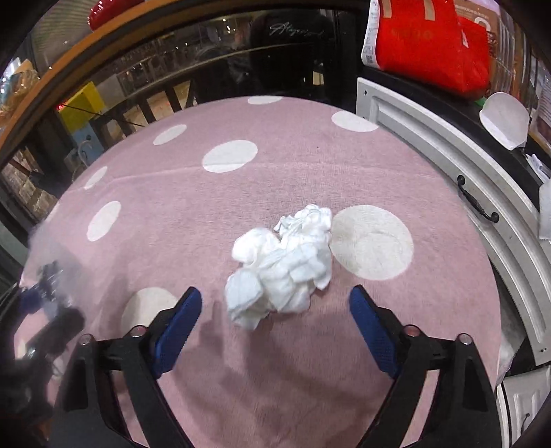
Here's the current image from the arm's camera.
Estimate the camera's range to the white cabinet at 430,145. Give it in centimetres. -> Around 30.3 centimetres
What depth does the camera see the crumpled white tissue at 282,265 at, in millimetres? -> Around 113 millimetres
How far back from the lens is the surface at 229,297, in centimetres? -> Around 11.1 centimetres
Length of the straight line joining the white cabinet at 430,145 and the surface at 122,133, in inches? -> Around 46.8 inches
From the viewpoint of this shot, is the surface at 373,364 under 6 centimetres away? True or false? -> False
